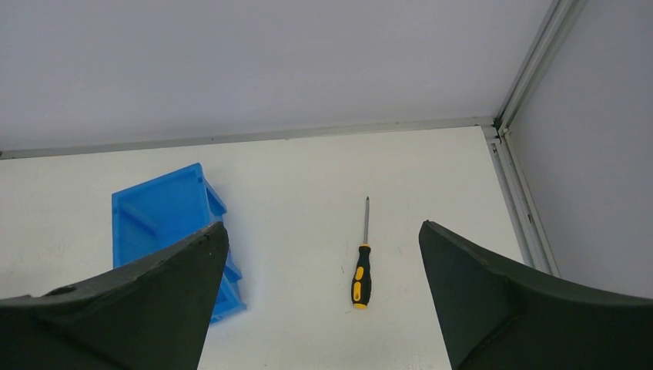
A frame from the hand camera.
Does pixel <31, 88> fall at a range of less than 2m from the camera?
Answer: Yes
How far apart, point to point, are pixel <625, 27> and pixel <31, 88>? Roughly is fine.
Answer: 0.93m
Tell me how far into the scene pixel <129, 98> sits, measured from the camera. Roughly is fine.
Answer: 0.63m
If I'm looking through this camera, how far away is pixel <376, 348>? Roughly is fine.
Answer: 0.49m
